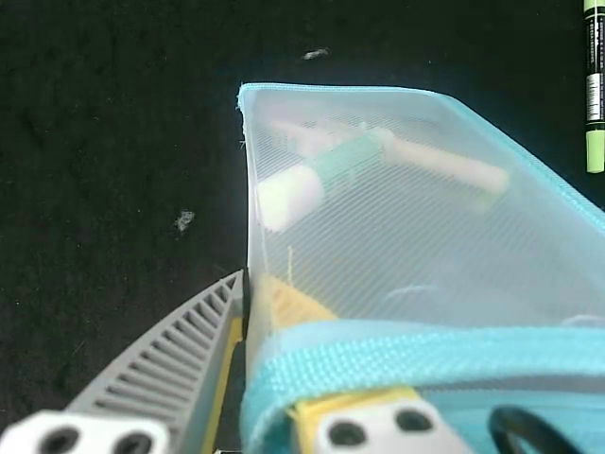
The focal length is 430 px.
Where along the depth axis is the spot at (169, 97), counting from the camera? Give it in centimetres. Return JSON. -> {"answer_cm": 26.8}
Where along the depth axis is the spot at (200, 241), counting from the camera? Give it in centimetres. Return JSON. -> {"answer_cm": 26.1}
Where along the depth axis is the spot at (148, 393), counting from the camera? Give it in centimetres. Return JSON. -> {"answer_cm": 8.4}
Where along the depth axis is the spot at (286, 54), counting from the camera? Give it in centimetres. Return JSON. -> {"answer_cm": 26.7}
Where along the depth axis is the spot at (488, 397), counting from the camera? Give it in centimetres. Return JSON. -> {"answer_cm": 9.4}
